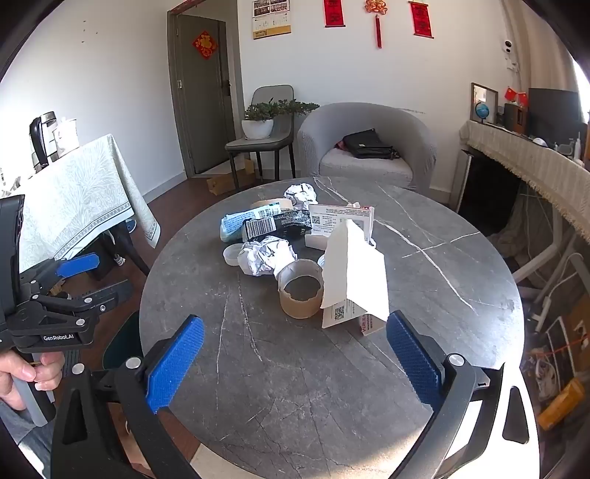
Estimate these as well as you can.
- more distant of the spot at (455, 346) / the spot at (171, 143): the spot at (171, 143)
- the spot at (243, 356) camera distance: 160 millimetres
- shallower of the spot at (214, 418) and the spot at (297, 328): the spot at (214, 418)
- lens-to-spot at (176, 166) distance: 2070 millimetres
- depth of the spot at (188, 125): 1985 millimetres
